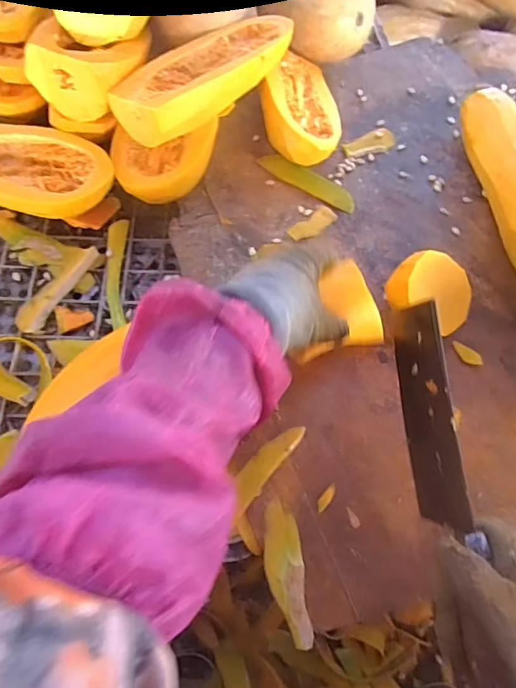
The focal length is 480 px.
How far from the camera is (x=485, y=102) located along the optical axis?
0.57 meters

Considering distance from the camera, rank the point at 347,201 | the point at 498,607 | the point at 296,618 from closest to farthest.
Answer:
1. the point at 498,607
2. the point at 296,618
3. the point at 347,201

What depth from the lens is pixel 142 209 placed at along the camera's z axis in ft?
1.85

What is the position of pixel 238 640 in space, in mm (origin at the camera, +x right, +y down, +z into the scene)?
(-26, 388, 624)

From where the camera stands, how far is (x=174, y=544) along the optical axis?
21.9 centimetres

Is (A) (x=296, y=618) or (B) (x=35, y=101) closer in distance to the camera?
(A) (x=296, y=618)

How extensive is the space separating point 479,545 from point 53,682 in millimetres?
259

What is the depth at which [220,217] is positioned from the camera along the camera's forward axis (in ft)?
1.81

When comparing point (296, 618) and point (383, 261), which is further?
point (383, 261)

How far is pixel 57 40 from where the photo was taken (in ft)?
1.63

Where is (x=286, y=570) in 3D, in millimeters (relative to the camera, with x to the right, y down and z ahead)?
(24, 192, 404)

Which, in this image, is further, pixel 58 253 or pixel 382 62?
pixel 382 62

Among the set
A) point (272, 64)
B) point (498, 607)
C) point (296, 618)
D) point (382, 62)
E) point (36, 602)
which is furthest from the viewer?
point (382, 62)

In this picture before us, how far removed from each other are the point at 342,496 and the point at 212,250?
29.3cm

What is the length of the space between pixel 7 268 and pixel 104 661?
0.46m

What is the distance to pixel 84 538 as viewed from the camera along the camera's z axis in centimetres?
20.1

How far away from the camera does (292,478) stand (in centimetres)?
43.5

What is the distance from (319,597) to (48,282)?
415 mm

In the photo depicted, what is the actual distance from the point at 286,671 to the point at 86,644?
0.55 m

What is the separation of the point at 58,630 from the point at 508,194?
0.54 meters

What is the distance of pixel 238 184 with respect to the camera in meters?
0.57

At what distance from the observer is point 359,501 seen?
0.43 meters

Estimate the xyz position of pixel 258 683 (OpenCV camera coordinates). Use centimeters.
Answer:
(0.0, 43.2, 60.6)
